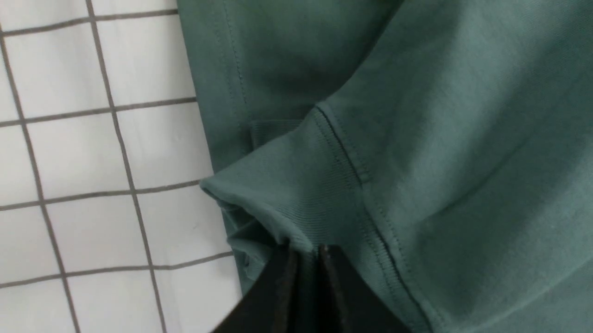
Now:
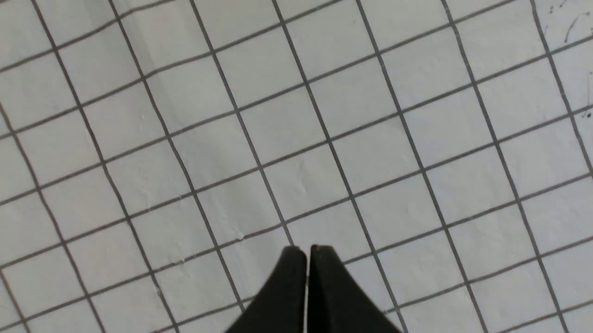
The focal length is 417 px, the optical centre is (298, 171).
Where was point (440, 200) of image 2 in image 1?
out of view
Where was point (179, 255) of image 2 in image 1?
out of view
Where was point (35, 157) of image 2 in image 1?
out of view
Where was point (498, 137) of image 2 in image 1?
out of view
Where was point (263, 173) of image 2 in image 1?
out of view
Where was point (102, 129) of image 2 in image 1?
out of view
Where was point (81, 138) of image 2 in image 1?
out of view
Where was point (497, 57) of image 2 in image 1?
out of view
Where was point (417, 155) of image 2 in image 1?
out of view
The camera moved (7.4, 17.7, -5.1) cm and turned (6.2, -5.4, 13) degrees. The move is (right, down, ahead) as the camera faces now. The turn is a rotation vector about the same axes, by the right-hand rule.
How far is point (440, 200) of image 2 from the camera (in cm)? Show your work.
Same point in image 1: out of view, so can't triangulate
Depth by eye ≈ 27.1 cm
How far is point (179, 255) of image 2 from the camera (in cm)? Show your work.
Same point in image 1: out of view, so can't triangulate
Depth by eye ≈ 28.3 cm
